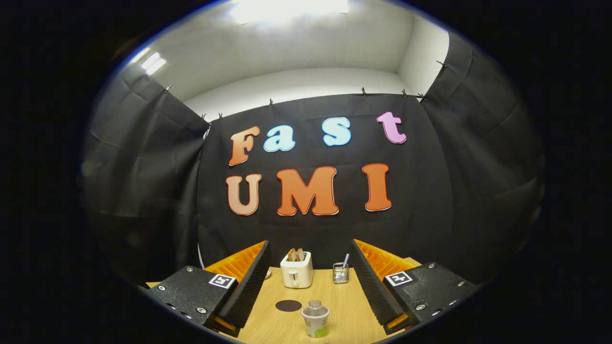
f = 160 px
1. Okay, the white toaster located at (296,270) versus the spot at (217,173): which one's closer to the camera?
the white toaster located at (296,270)
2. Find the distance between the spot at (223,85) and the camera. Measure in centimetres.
200.6cm
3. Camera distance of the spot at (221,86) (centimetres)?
203.3cm
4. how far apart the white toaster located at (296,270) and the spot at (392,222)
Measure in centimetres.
55.0cm
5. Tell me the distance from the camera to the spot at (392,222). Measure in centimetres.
71.9cm
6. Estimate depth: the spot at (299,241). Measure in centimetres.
77.1cm
